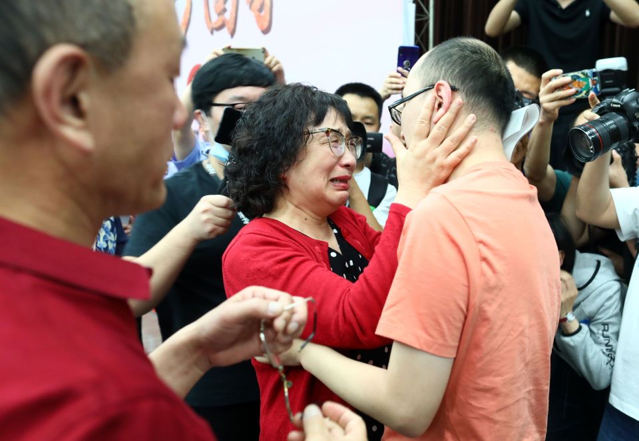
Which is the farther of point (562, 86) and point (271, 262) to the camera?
point (562, 86)

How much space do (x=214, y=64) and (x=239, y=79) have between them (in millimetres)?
114

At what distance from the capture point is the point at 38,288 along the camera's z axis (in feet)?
1.75

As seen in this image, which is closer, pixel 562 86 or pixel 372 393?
pixel 372 393

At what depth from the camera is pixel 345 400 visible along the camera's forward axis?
1.27m

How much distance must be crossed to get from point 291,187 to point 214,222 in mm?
249

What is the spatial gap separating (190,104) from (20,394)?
2031 mm

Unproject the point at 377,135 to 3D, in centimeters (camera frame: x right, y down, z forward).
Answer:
(27, -40, 276)

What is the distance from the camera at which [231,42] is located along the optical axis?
5219 mm

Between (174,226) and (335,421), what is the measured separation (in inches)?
46.1

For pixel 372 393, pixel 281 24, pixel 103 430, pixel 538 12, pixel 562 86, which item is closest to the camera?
pixel 103 430

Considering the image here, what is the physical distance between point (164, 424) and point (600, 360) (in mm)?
2038

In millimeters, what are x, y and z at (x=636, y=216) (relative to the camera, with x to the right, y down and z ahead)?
(1149, -16, 2096)

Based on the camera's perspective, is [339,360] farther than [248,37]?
No

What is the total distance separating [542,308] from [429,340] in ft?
0.89

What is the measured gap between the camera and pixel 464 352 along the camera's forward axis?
45.7 inches

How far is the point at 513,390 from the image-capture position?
1.18 metres

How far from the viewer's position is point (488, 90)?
128cm

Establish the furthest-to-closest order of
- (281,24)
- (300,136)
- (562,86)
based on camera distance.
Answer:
(281,24), (562,86), (300,136)

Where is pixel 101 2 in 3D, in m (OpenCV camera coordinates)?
(-0.22, -0.22, 0.57)

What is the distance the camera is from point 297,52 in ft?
14.8

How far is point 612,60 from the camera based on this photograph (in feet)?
7.46

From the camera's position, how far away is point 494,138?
1292 mm
